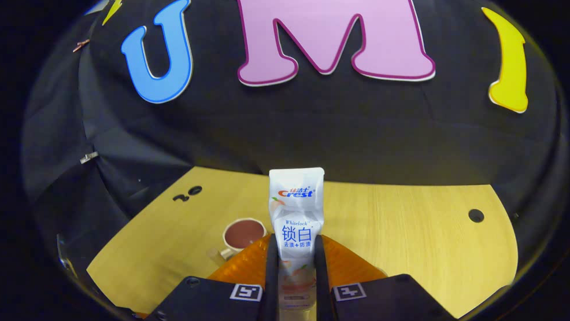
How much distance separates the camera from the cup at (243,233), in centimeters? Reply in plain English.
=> From the viewpoint of this photo, the cup at (243,233) is 30.7 cm away.
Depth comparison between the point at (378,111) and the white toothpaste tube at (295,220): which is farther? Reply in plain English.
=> Of the point at (378,111) and the white toothpaste tube at (295,220), the camera is farther from the point at (378,111).
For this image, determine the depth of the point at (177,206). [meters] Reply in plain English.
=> The distance between the lens and the point at (177,206) is 0.498 m.
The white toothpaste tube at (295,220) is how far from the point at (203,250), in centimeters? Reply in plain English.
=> The vector from the point at (203,250) to the white toothpaste tube at (295,220) has a length of 34.7 cm.
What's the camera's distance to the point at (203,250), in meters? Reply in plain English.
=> The camera sees the point at (203,250) at a depth of 0.346 m.
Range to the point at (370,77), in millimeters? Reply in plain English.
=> The depth of the point at (370,77) is 267 mm.
